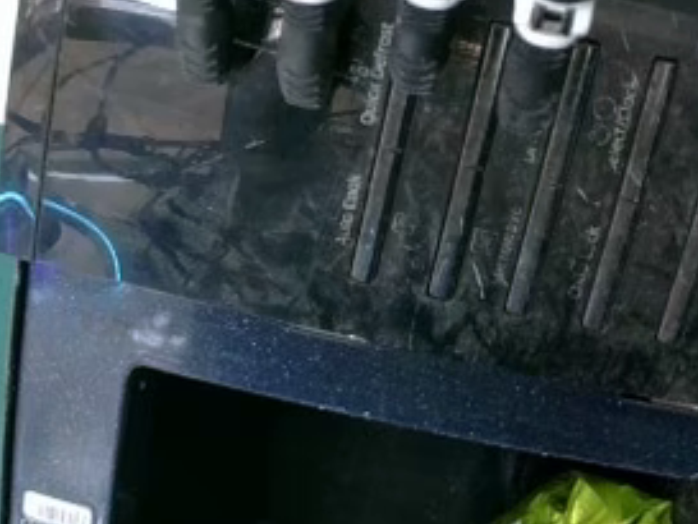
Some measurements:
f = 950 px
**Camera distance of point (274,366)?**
0.227m

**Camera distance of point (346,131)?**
0.190m

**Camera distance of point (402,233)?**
0.195m

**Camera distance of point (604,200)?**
0.188m

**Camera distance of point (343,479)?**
0.541m

